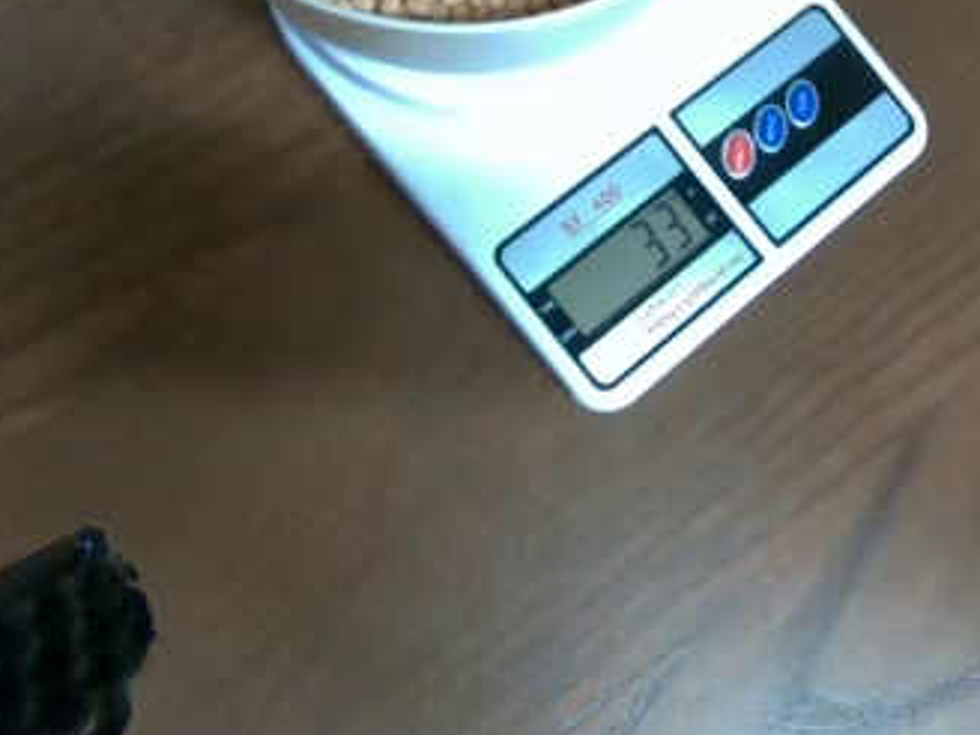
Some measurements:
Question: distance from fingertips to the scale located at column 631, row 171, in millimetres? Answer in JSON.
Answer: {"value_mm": 218}

